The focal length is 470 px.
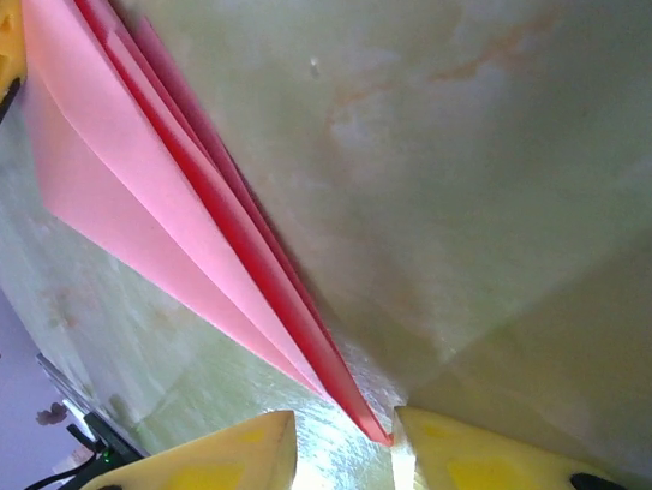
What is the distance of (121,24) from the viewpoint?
0.309ft

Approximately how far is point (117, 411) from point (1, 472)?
421 mm

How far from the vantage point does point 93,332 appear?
0.280m

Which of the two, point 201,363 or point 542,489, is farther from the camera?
point 201,363

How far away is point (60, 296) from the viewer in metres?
0.297

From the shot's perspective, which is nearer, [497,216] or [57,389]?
[497,216]

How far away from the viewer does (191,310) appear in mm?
146

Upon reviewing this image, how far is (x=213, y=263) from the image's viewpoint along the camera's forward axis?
107 mm

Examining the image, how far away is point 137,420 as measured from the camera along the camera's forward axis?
32.3 cm

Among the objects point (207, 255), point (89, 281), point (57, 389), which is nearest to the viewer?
point (207, 255)

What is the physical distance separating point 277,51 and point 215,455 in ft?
0.205

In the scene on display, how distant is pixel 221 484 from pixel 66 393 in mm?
642

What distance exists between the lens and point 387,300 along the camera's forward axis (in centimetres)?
7.9

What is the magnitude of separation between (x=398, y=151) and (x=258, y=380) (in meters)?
0.094

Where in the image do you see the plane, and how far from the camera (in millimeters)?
(151, 186), 110 millimeters

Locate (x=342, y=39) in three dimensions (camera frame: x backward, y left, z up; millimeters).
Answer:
(-61, -2, 27)

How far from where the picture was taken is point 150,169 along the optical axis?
106mm

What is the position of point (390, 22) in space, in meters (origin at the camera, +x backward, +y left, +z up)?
(-0.055, -0.008, 0.026)
